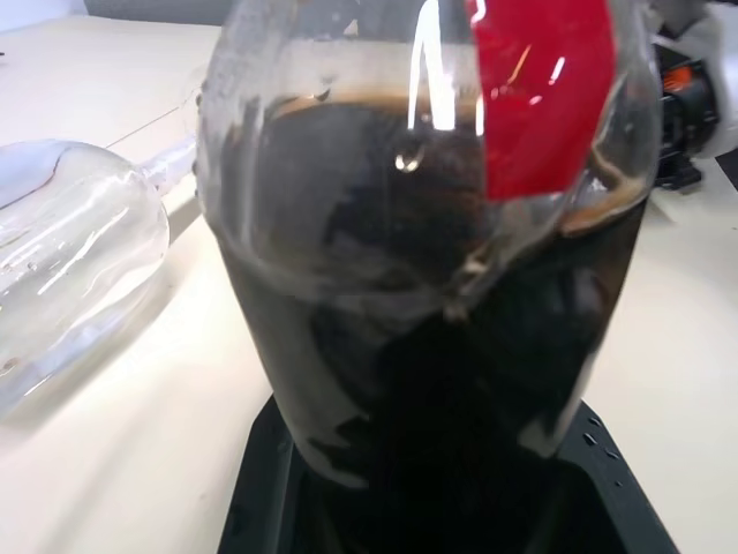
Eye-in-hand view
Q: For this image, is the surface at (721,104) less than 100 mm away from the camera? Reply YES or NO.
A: NO
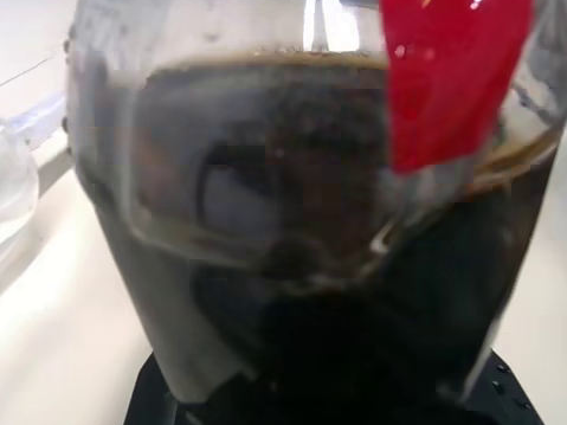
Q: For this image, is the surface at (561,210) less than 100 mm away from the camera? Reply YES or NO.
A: NO
